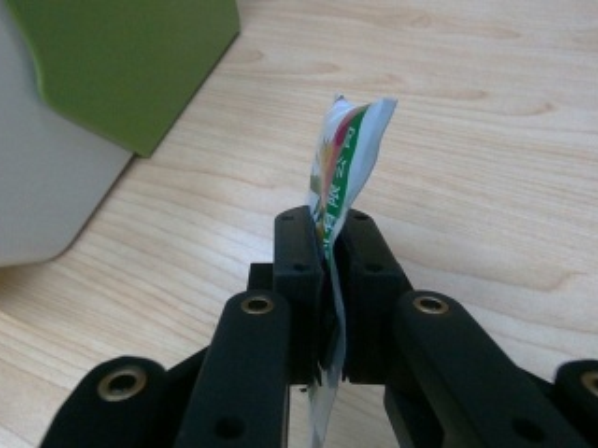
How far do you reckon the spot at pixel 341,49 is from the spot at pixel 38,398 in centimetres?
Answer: approximately 24.1 cm
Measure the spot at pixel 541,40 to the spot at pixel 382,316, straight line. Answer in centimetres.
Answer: approximately 24.4 cm
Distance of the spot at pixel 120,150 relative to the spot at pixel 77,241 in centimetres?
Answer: approximately 5.0 cm
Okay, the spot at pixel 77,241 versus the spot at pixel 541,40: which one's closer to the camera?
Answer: the spot at pixel 77,241
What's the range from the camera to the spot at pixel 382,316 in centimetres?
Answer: approximately 8.0 cm
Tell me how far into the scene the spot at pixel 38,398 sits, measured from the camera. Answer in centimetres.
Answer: approximately 15.4 cm
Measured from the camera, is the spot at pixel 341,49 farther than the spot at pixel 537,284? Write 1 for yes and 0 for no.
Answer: 1
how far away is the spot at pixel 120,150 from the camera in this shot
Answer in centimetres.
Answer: approximately 19.9 cm
